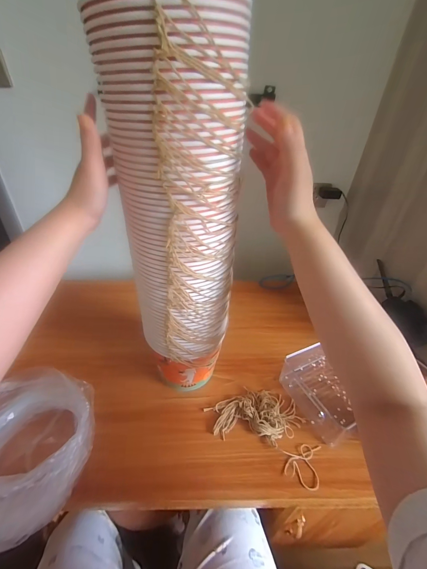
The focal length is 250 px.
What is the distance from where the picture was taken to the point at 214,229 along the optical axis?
31.9 centimetres

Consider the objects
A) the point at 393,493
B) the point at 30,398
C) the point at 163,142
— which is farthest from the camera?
the point at 30,398

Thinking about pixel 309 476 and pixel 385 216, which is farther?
pixel 385 216

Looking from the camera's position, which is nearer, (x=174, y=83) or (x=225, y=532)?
(x=174, y=83)

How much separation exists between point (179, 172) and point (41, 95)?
0.812 metres

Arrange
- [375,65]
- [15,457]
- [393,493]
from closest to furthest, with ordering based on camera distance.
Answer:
[393,493]
[15,457]
[375,65]

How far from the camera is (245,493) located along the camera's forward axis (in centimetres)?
45.3

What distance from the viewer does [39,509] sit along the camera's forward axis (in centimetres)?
36.0

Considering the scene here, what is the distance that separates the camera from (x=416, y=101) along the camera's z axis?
2.073 ft

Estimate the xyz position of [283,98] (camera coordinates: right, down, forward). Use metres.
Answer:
(0.201, -0.549, 0.719)

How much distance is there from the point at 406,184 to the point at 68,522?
3.733 ft

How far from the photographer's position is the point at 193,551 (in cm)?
54.6

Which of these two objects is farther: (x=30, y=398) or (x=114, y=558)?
(x=114, y=558)

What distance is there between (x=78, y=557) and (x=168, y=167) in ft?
2.407

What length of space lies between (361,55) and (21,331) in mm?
924

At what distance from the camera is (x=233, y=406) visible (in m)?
0.530

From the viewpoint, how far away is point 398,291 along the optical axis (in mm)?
700

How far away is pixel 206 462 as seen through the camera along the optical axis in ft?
1.593

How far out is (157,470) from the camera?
49.9 centimetres

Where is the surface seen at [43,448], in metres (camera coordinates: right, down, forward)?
(-0.290, 0.276, 0.437)

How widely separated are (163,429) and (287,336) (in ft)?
1.195

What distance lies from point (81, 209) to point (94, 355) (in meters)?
0.512

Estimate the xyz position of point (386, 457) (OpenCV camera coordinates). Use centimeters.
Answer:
(18.1, 18.2, 29.6)
